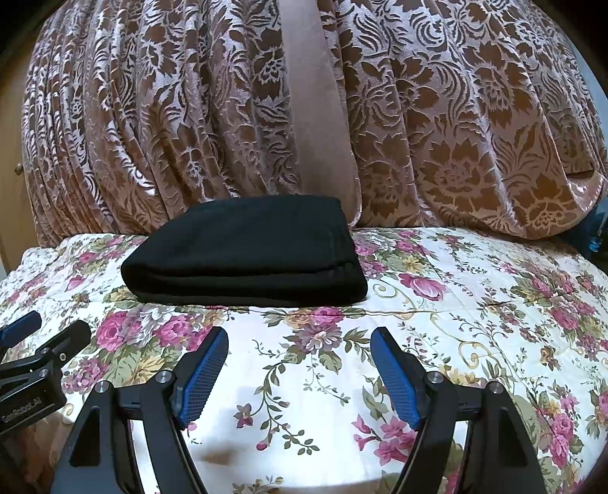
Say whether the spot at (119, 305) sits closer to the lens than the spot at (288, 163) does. yes
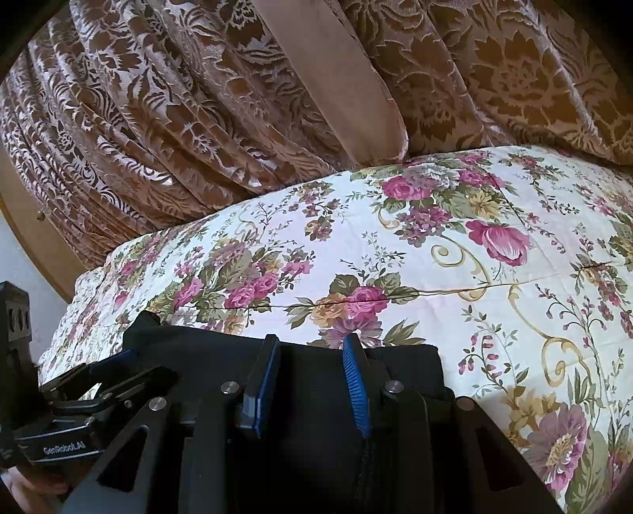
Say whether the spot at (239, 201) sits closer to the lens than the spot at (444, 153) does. no
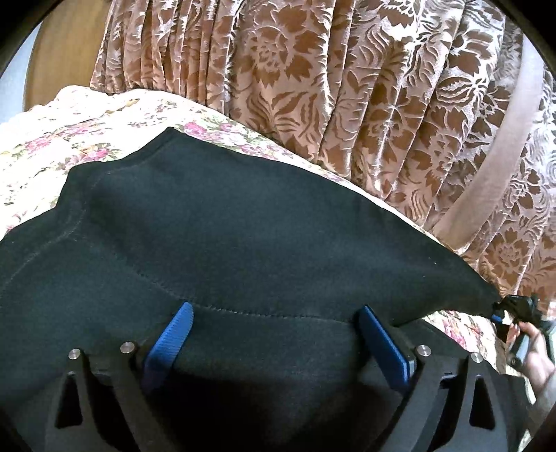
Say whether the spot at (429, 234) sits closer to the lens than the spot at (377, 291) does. no
